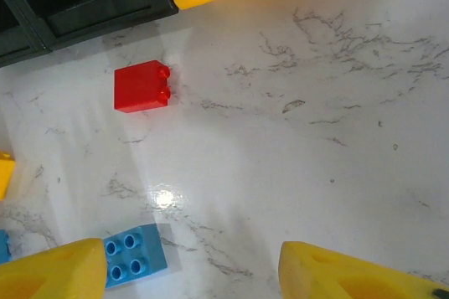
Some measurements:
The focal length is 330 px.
To put the red lego at pixel (141, 89) at the studs-up blue lego at pixel (134, 252), which way in the frame must it move? Answer with up or down.
Down.
Which horizontal direction, as seen in the wrist camera image, should the red lego at pixel (141, 89) be moved so it's aligned with the gripper?
Right.
Answer right or left: which side of the gripper is the studs-up blue lego at pixel (134, 252) on in the image?
Left.
